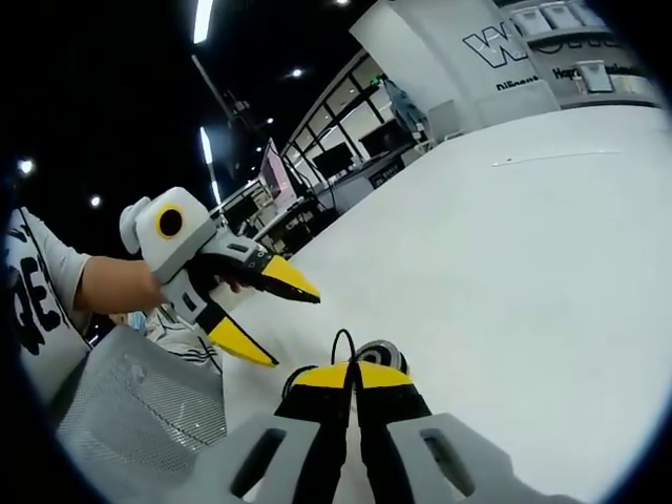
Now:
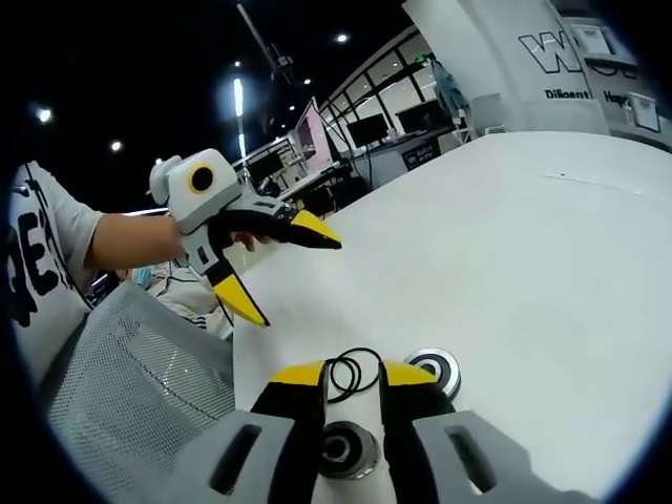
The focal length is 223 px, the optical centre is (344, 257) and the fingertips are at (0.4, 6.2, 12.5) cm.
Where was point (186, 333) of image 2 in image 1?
[184, 370]
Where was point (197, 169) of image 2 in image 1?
[165, 212]
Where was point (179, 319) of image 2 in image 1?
[177, 358]
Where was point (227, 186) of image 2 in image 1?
[197, 227]
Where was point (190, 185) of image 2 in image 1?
[159, 230]
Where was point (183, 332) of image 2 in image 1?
[181, 370]
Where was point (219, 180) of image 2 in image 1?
[189, 222]
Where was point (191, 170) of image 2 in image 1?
[158, 214]
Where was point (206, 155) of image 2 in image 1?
[172, 196]
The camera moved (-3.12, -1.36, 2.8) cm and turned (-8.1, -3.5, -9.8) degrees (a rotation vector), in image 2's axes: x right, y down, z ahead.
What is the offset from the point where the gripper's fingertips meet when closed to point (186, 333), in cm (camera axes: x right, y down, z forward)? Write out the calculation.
Same point in image 1: (184, 370)
Lens distortion: too large to triangulate
Depth ≈ 23.1 cm
Right of the camera ≈ -21.4 cm
Down from the camera ≈ 10.2 cm
Offset = (right, down, depth) - fingertips = (-21.4, 10.2, 23.1) - (0.4, 6.2, 12.5) = (-21.8, 4.0, 10.6) cm
Between the fingers? no
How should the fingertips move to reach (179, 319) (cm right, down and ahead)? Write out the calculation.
Same point in image 1: (177, 358)
Lens distortion: too large to triangulate
Depth ≈ 23.6 cm
Right of the camera ≈ -22.9 cm
Down from the camera ≈ 8.6 cm
Offset = (right, down, depth) - fingertips = (-22.9, 8.6, 23.6) - (0.4, 6.2, 12.5) = (-23.3, 2.4, 11.1) cm
Between the fingers? no
